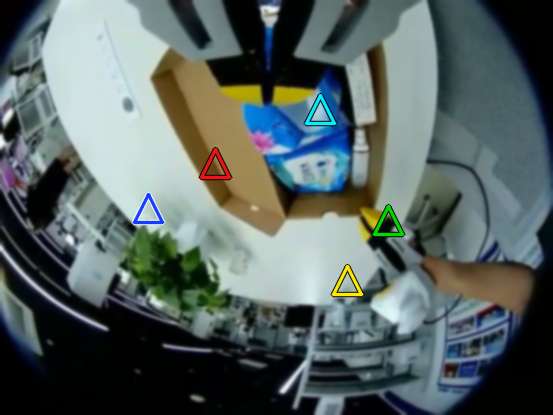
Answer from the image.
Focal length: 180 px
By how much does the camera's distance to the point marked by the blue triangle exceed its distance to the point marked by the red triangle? 27 cm
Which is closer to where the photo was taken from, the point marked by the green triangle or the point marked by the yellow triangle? the point marked by the green triangle
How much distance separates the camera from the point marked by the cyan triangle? 13 cm
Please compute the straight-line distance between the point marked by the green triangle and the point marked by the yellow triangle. 67 cm
